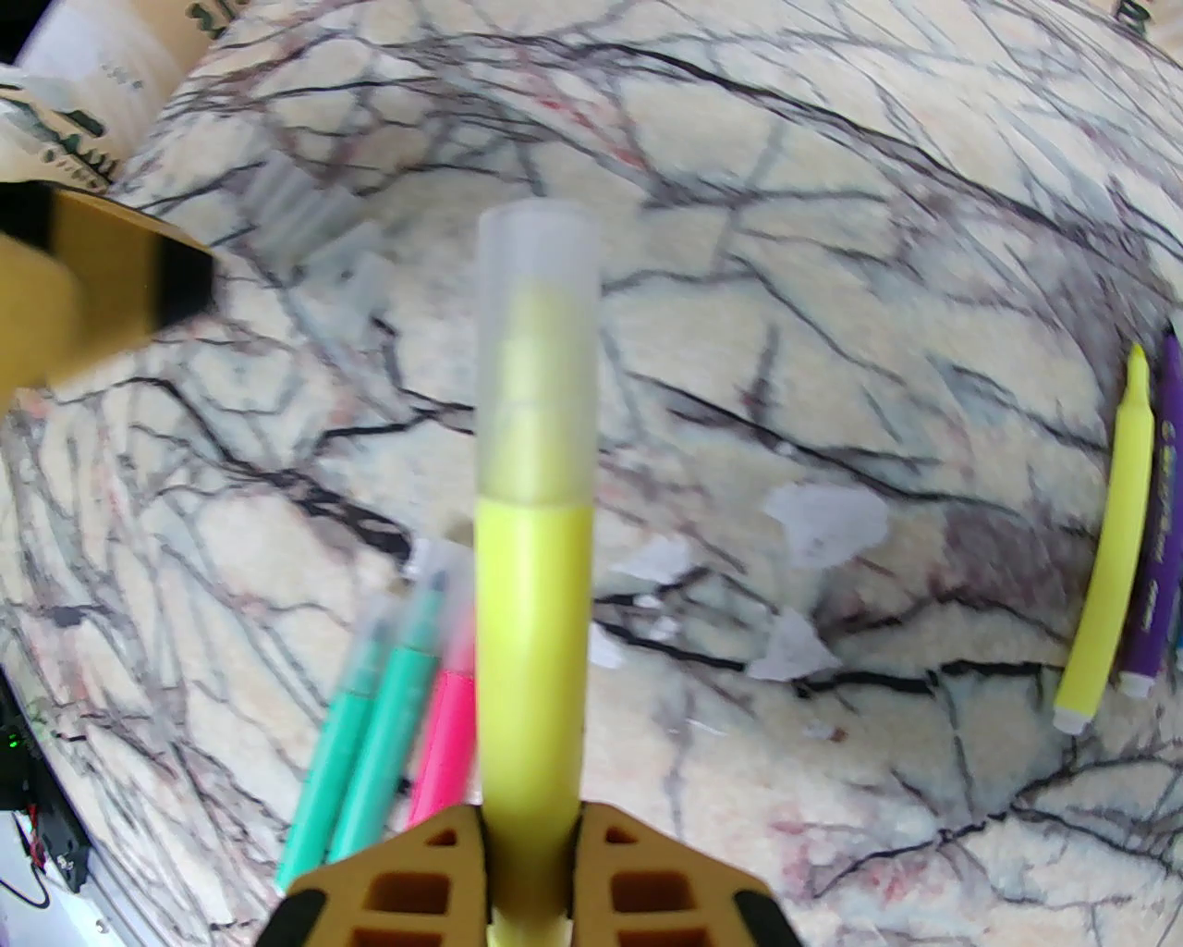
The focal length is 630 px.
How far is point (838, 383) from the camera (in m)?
0.163
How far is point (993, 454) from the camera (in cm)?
14.1
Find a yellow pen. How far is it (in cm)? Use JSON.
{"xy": [540, 248], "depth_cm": 6.6}
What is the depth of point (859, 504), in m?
0.154
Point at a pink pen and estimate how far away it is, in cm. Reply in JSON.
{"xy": [449, 747], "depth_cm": 17.0}
